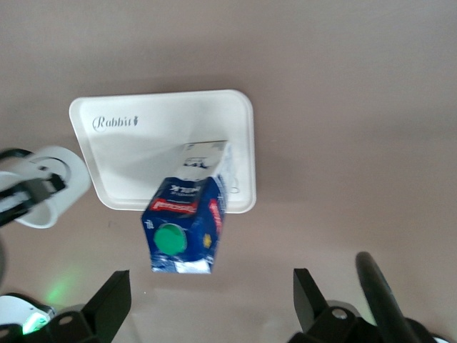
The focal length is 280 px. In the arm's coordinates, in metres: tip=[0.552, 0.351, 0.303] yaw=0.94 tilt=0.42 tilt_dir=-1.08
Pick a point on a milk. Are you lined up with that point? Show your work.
Milk: pixel (186, 225)
Going straight down, the gripper lands at: (258, 119)
Gap right in the image ≈ -0.052 m
Gap up in the image ≈ -0.048 m
Image right, in the arm's axes = (cos(yaw), sin(yaw)) = (cos(0.94), sin(0.94)) = (0.590, 0.808)
Image up, in the arm's axes = (-sin(yaw), cos(yaw)) = (-0.808, 0.590)
Move = gap right × image right + gap up × image up = -0.052 × (0.590, 0.808) + (-0.048) × (-0.808, 0.590) = (0.008, -0.070) m
New position = tip + move = (0.552, 0.351) + (0.008, -0.070) = (0.560, 0.281) m
Distance to move = √(0.008² + (-0.070)²) = 0.070 m
Lined up (within 0.02 m)? 0.070 ≥ 0.02, so no
